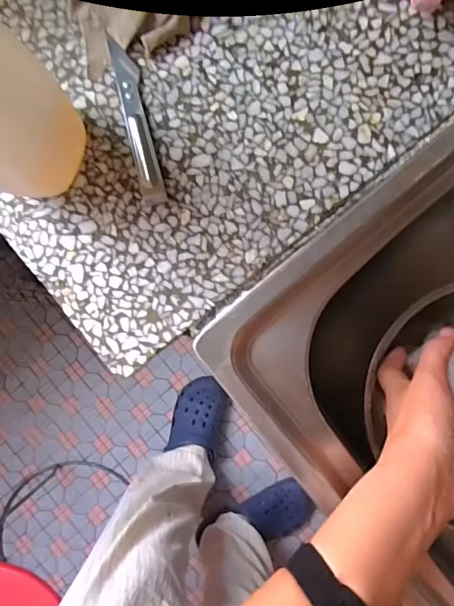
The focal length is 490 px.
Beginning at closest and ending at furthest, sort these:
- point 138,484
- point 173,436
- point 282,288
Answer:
point 282,288
point 138,484
point 173,436

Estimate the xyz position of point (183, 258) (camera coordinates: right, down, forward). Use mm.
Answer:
(-33, -34, 368)

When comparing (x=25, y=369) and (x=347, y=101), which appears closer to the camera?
(x=347, y=101)

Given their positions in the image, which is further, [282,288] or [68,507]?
[68,507]

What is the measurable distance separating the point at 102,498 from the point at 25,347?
412mm

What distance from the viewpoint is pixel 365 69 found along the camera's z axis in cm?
36.4

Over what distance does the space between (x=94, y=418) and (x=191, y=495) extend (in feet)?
1.12

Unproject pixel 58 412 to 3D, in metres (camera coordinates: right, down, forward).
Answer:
(-0.414, 0.268, 1.192)

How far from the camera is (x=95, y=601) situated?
58.5 cm

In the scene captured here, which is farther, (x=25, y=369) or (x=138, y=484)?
(x=25, y=369)

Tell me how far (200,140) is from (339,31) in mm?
132

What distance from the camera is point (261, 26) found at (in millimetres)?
366

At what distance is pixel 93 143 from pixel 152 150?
0.05 metres

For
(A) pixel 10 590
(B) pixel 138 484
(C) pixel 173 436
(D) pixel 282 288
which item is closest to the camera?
(D) pixel 282 288

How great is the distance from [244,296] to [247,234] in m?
0.05

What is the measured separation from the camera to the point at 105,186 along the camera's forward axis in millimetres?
370

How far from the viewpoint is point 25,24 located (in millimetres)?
373

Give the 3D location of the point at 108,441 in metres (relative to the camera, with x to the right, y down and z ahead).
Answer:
(-0.288, 0.335, 1.181)

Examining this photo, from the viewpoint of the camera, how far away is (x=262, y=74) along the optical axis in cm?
36.6

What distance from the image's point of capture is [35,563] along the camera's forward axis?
1.19 m

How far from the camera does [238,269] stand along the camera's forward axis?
0.37 meters

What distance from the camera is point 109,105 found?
1.214 feet

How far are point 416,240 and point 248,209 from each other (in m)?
0.23
